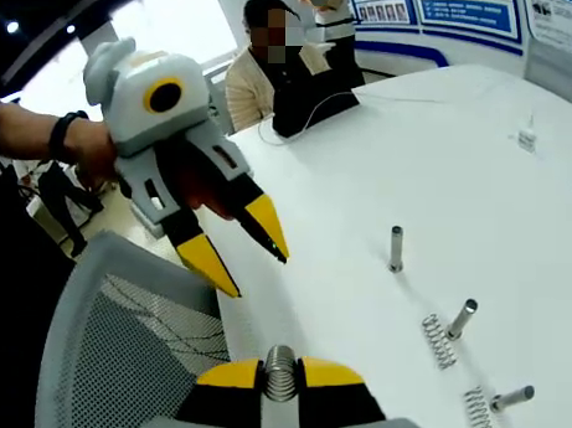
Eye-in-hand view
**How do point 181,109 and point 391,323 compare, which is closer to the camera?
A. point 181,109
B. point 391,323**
A. point 181,109

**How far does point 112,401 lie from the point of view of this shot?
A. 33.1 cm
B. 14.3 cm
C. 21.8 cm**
B. 14.3 cm

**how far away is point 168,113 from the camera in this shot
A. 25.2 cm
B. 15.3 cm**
B. 15.3 cm

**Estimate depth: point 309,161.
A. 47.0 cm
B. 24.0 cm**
A. 47.0 cm

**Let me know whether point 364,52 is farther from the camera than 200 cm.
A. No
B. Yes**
B. Yes

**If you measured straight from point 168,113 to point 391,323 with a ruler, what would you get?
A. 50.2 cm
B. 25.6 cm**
B. 25.6 cm

